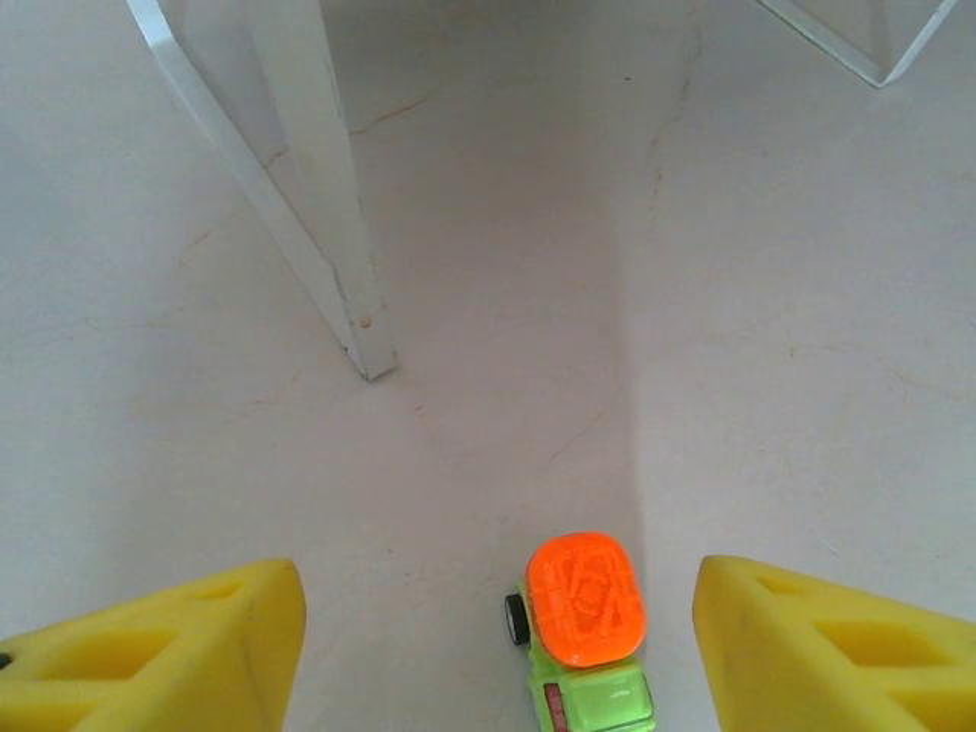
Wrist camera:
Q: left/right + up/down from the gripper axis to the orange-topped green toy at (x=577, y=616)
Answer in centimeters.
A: right 1.8, down 3.8
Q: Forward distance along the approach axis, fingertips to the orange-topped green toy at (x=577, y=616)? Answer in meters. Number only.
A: 0.028
